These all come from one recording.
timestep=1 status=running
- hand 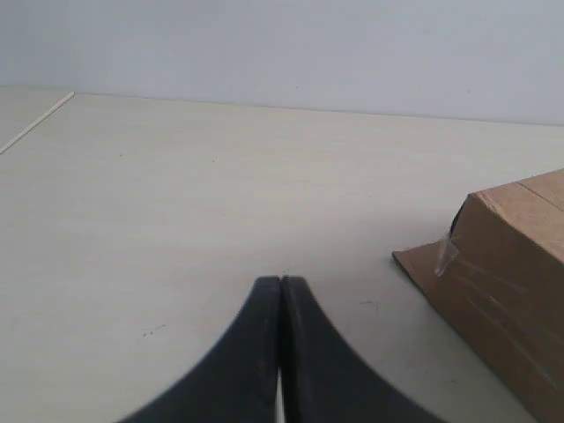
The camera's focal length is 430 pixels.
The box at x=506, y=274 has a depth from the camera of 27 centimeters.
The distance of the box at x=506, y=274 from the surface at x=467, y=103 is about 44 centimeters.
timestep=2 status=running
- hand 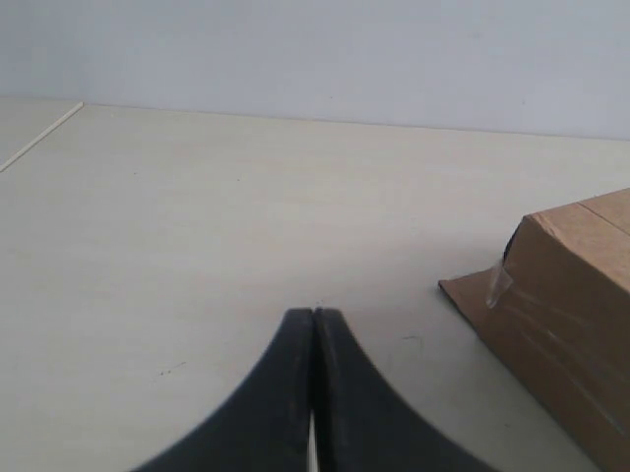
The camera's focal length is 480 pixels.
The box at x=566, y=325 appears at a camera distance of 28 centimeters.
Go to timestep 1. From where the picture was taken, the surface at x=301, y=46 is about 60 centimeters away.
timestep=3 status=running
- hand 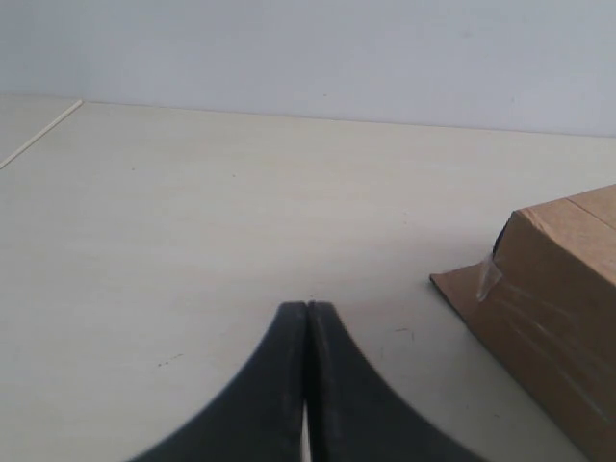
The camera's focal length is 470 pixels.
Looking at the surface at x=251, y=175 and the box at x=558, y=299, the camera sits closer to the box at x=558, y=299.
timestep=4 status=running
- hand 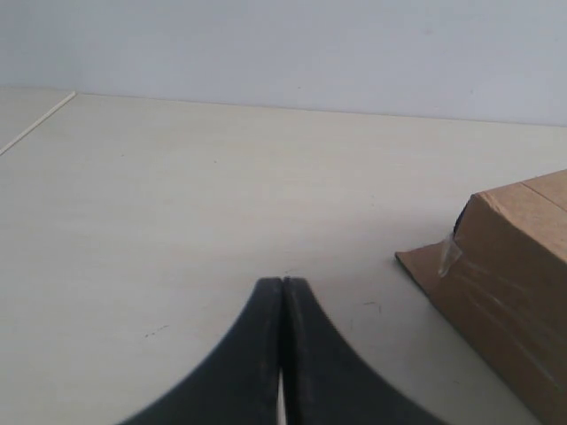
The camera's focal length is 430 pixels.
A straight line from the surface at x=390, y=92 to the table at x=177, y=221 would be 39 centimeters long.
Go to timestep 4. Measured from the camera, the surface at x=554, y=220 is 28 centimeters away.
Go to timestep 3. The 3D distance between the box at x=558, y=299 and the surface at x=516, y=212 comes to 6 centimeters.
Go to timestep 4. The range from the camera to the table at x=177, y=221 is 42 centimeters.
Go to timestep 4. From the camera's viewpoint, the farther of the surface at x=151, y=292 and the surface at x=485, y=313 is the surface at x=151, y=292.
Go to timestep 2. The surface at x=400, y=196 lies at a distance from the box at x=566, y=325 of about 25 centimeters.
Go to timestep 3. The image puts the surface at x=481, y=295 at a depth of 33 centimeters.
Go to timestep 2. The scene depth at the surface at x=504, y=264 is 31 centimeters.
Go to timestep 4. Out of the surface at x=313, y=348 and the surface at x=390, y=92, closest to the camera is the surface at x=313, y=348.
